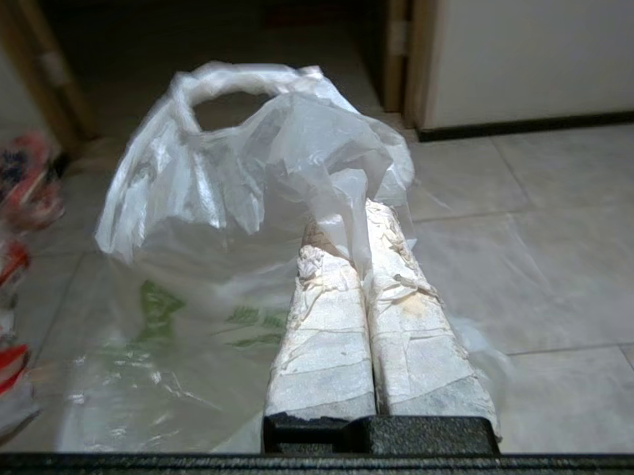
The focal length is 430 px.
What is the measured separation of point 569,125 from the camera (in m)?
1.395

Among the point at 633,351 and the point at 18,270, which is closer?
the point at 633,351

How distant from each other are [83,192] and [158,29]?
58.78 inches

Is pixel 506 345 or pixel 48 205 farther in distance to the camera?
pixel 48 205

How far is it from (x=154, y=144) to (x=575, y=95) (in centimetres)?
149.3

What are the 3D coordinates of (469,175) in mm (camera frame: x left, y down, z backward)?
(-451, -185, -1264)

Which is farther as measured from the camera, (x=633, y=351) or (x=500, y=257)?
(x=500, y=257)

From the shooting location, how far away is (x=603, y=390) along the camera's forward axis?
2.592 ft

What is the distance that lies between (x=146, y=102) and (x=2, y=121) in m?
0.577

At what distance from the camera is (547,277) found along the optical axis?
3.226ft

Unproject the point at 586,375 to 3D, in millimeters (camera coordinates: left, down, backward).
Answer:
(-518, 266, -813)

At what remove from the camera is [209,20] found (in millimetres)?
2457

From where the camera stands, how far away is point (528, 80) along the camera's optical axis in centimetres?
127.4

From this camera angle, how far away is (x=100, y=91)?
186.2 centimetres

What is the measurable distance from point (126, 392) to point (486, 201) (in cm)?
100.1

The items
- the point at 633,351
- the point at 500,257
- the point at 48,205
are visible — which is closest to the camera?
the point at 633,351

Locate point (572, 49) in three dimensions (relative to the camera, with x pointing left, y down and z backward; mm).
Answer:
(-732, -541, -1214)

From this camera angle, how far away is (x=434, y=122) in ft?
4.441

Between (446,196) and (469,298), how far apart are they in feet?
1.175

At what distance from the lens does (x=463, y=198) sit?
3.916ft

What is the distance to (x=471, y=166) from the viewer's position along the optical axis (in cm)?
129.3

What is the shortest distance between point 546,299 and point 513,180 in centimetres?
42.7

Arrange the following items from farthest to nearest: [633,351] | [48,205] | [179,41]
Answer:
1. [179,41]
2. [48,205]
3. [633,351]
